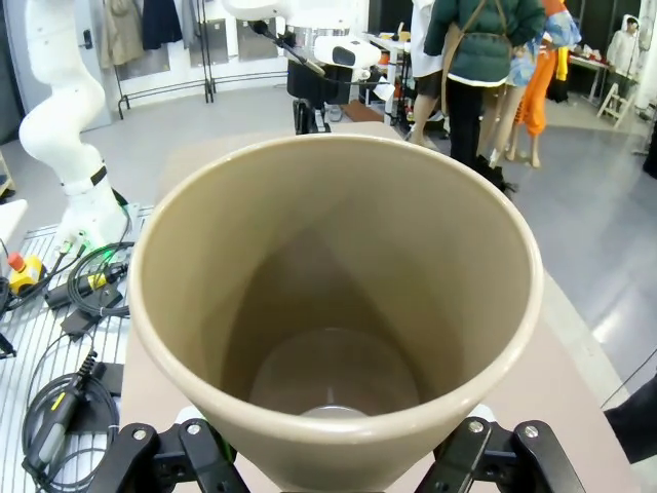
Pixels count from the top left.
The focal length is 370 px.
Query: How much more remote from the camera is the spot at pixel 281,112 than the spot at pixel 586,310 in m?
Result: 1.58
Query: How far off is the spot at pixel 582,372 from the spot at pixel 592,123 in m?
Result: 3.71
Query: What's the depth to the spot at pixel 615,60 in m?
Result: 3.47
Query: Tell me the distance from the camera to the spot at pixel 504,112. [m]
Result: 1.95
Query: Give me the difference in range between the spot at pixel 196,42 and the spot at pixel 582,372, the first being farther. [m]
Result: 1.84
